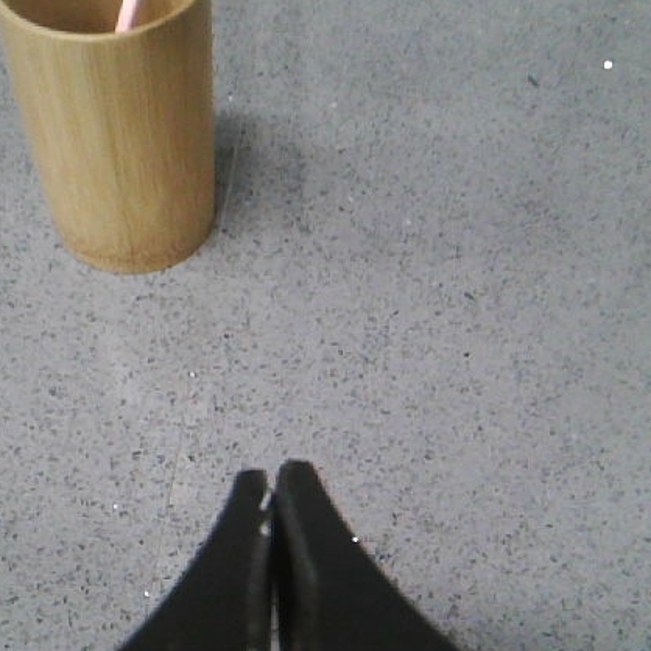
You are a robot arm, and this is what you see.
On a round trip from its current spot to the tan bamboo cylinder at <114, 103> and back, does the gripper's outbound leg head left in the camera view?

Yes.

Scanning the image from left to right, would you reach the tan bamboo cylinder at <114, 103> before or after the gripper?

Before.

